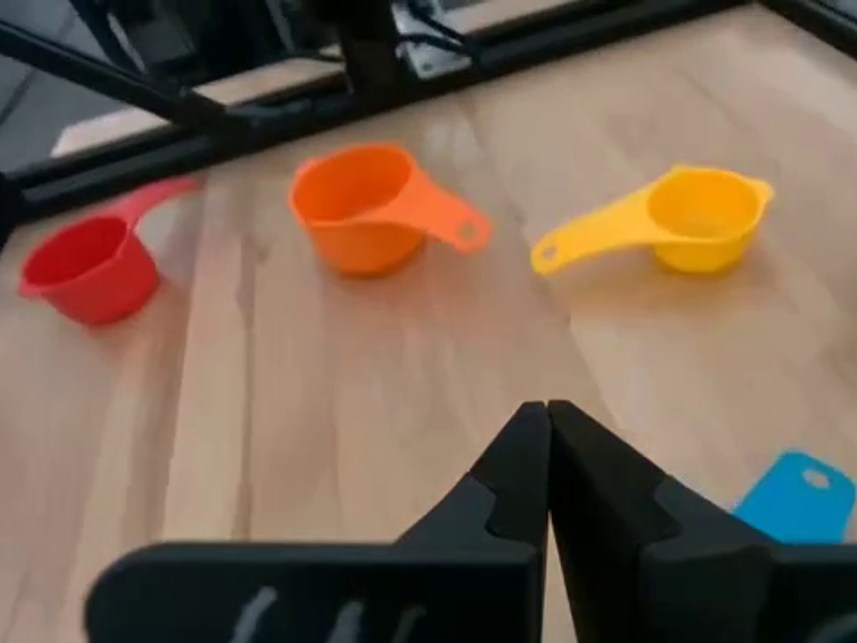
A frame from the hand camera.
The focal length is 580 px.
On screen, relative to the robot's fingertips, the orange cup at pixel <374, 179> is higher.
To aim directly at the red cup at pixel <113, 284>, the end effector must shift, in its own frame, down.
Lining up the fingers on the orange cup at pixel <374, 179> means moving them 8.8 cm left and 1.1 cm up.
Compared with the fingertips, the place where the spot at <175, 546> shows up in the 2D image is lower.
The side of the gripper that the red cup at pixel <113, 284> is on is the left.
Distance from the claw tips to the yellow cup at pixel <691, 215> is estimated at 28.2 cm.
